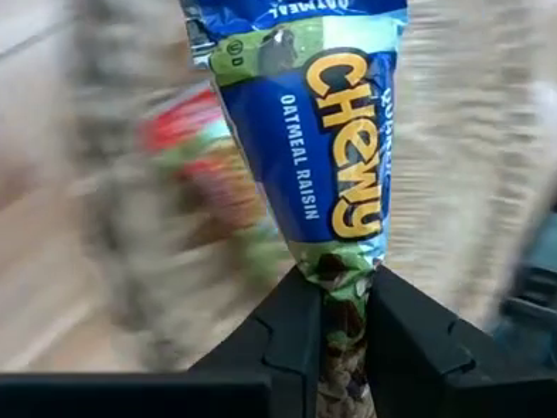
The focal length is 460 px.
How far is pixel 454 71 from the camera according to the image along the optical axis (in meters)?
0.290

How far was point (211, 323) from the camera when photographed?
18.1 centimetres

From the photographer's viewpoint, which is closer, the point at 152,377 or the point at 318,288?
the point at 152,377

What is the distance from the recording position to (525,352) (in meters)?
0.360

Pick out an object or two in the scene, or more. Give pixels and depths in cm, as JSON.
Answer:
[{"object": "blue-wrapped granola bar", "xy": [304, 101], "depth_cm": 7.4}]

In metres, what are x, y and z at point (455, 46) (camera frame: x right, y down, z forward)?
(0.114, -0.105, 0.287)

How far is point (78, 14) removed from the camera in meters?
0.139

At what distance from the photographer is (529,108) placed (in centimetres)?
38.5

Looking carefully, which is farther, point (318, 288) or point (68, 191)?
point (68, 191)

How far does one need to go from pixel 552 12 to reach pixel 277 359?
483mm

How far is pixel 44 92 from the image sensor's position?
0.452 feet

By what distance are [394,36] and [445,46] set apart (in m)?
0.231

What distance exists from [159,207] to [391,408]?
0.360ft

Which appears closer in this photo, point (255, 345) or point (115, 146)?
point (255, 345)

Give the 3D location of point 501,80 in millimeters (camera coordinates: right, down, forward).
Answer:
(170, -99, 340)

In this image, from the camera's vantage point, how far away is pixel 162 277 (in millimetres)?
166

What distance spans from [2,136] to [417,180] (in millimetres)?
215

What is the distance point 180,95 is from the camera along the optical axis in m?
0.156
